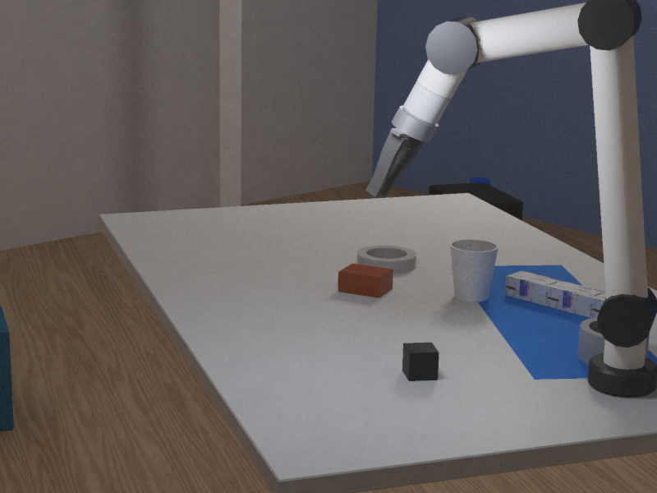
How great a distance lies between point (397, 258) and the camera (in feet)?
7.712

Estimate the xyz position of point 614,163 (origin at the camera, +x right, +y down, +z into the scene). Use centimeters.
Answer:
(38.3, -11.2, 172.3)

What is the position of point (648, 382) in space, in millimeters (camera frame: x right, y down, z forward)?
(442, 188, 1780)

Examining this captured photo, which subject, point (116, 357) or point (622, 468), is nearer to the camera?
point (622, 468)

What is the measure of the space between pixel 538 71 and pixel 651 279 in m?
1.220

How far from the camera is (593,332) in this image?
1898mm

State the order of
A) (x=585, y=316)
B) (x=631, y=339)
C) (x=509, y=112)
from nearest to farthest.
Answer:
1. (x=631, y=339)
2. (x=585, y=316)
3. (x=509, y=112)

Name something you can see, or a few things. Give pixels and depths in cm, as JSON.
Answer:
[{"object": "box", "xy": [365, 280], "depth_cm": 219.8}, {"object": "cup", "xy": [472, 268], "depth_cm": 216.1}]

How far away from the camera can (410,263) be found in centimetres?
235.2

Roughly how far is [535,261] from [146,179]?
11.278 feet

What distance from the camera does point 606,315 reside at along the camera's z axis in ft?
5.794

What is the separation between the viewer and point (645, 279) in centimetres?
176.8

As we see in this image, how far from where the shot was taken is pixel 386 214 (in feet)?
9.107

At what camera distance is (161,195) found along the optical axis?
5720 millimetres

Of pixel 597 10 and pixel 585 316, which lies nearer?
pixel 597 10

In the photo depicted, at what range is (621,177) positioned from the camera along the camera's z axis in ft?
5.662

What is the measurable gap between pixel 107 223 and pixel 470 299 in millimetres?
845

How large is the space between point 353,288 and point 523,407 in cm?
54.3
